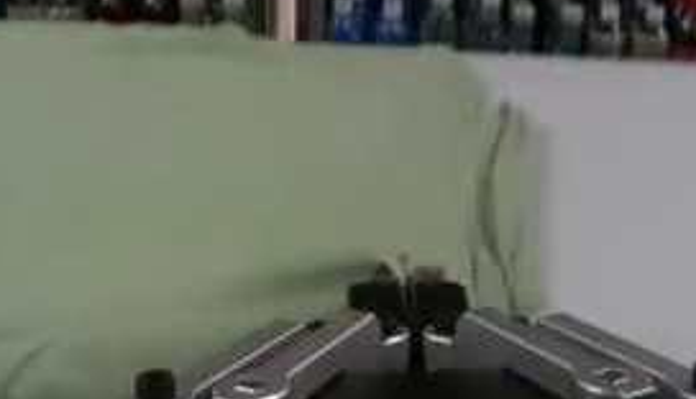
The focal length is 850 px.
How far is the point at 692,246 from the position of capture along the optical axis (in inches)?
18.39

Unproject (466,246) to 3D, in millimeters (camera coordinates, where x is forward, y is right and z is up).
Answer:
(461, 65, -25)

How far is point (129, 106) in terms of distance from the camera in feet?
1.934

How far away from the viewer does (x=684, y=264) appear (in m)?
0.454

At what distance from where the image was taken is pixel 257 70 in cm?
64.0

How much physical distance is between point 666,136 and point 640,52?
2.891 feet

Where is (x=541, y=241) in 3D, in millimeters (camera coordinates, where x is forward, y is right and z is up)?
(469, 107, -23)

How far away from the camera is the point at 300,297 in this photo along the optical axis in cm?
42.4

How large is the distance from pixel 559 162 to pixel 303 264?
19.3cm

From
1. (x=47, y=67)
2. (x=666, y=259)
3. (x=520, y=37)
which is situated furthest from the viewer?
(x=520, y=37)

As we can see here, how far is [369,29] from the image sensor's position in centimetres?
142.6

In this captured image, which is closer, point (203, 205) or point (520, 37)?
point (203, 205)

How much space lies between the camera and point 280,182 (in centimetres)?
51.1

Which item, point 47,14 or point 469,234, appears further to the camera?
point 47,14

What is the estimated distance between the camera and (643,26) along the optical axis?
1365mm

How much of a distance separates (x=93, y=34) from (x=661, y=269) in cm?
47.1

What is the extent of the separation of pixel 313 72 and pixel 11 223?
0.252 m

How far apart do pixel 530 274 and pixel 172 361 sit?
0.599 ft

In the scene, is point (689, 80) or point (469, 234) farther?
point (689, 80)

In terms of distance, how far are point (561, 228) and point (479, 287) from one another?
0.261 feet

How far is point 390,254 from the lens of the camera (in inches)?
17.84

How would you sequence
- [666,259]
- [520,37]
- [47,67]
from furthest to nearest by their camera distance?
[520,37] → [47,67] → [666,259]

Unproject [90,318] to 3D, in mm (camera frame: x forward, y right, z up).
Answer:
(410, -120, -55)
